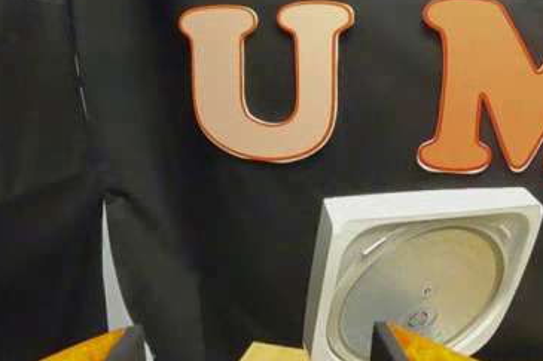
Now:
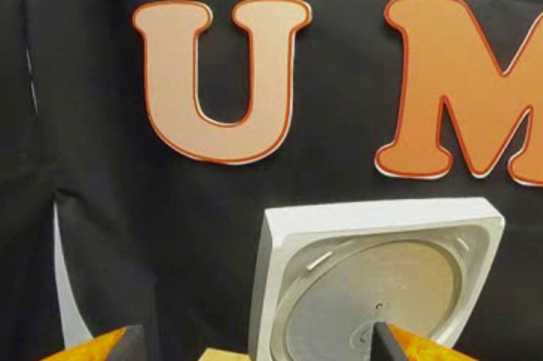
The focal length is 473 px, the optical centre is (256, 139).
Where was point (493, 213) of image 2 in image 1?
[532, 201]
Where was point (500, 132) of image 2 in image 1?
[536, 128]
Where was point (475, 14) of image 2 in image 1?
[509, 13]
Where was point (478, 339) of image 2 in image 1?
[518, 325]
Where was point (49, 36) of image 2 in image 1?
[97, 40]
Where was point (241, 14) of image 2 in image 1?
[286, 17]
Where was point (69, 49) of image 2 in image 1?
[116, 53]
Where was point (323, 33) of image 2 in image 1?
[365, 34]
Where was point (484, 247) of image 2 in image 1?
[524, 235]
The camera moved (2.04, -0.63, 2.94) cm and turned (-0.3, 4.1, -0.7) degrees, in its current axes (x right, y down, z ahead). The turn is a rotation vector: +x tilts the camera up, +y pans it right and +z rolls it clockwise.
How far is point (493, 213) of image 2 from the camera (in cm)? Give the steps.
In image 1: (532, 201)
Lens distortion: too large to triangulate
Estimated depth ≈ 39.3 cm
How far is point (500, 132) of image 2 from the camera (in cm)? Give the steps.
In image 1: (536, 128)
Lens distortion: too large to triangulate
Estimated depth ≈ 65.2 cm
